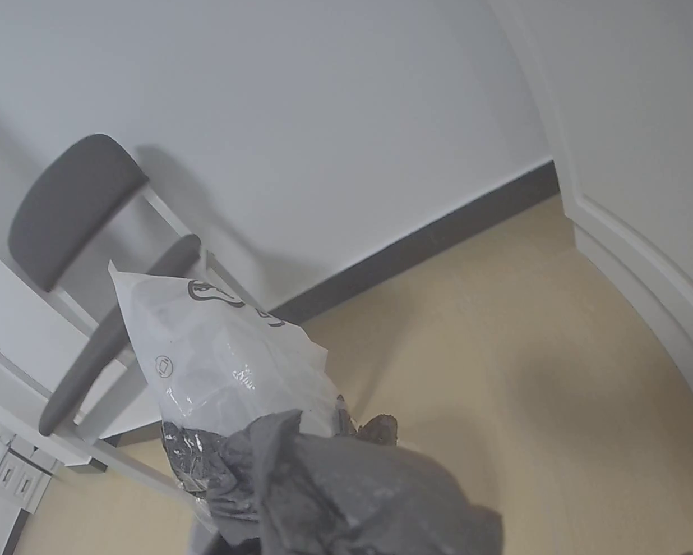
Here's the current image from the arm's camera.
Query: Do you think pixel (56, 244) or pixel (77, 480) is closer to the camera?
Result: Pixel (56, 244).
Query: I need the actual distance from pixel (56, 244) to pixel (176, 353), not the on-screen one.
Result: Approximately 71.0 centimetres.
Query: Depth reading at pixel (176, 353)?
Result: Approximately 8.9 centimetres.
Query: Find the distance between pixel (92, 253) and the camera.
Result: Approximately 68.5 centimetres.
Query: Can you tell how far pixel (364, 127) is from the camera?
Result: Approximately 63.1 centimetres.
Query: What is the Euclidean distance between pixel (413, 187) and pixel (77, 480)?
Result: Approximately 213.0 centimetres.
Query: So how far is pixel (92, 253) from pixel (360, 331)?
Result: Approximately 83.3 centimetres.
